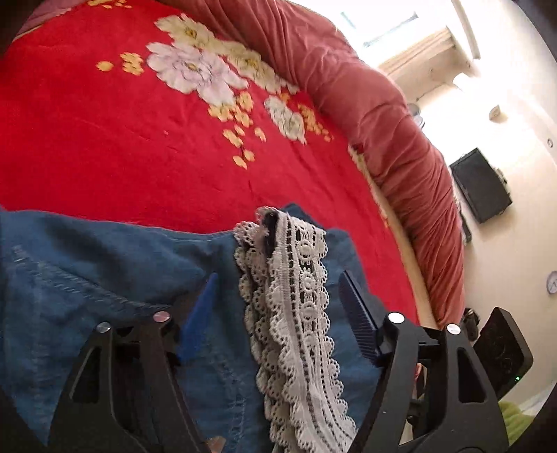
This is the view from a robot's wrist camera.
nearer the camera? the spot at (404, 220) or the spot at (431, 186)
The spot at (431, 186) is closer.
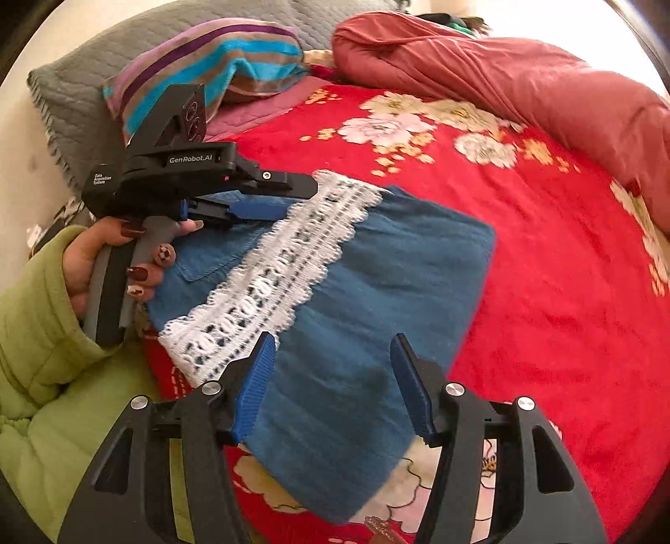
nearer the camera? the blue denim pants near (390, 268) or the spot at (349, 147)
The blue denim pants near (390, 268) is closer.
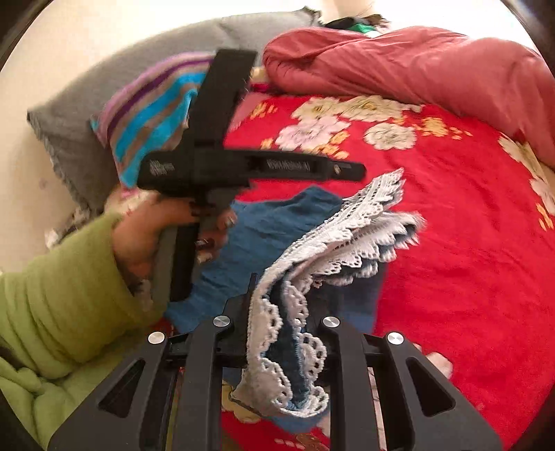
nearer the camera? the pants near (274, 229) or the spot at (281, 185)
The pants near (274, 229) is closer.
